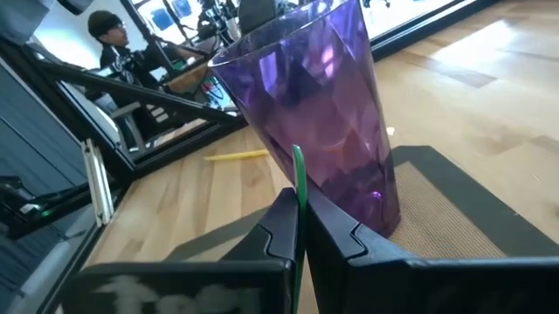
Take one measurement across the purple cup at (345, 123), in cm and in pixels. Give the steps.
Actual size ≈ 15.2 cm
Opposite edges: (273, 19), (398, 199)
Apparent size = √((398 − 273)² + (199 − 19)²) = 219 px
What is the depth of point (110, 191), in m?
0.48
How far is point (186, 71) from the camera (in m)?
1.49
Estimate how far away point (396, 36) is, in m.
0.47
